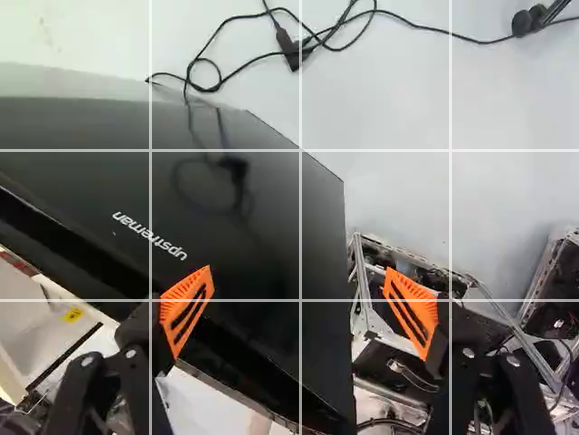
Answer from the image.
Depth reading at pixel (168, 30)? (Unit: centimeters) approximately 75.5 cm
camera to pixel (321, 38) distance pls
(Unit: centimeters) approximately 69.4 cm
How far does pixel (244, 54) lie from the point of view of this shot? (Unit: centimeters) approximately 75.1 cm
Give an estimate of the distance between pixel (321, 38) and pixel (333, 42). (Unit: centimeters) approximately 4.0 cm
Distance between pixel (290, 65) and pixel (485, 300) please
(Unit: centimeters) approximately 109.0 cm
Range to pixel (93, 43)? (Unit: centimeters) approximately 81.3 cm
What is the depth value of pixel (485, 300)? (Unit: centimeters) approximately 78.3 cm
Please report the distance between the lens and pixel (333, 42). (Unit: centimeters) approximately 69.6 cm
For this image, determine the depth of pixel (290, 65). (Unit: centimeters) approximately 73.0 cm
